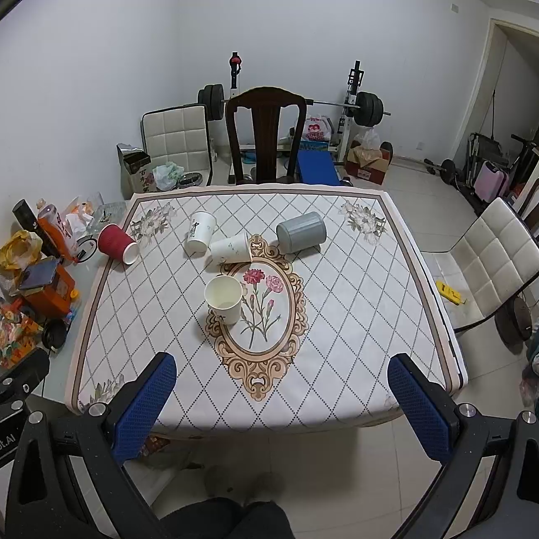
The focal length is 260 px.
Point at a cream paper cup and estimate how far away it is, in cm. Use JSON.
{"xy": [223, 299], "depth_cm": 48.2}
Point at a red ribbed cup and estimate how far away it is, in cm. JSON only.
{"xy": [117, 243], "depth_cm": 55.8}
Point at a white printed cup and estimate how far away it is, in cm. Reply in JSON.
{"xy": [201, 230], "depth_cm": 60.4}
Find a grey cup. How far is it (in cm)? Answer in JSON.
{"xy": [301, 231], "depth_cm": 59.5}
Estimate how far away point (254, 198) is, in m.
0.770
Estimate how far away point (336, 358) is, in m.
0.491
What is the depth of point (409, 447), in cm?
93.5
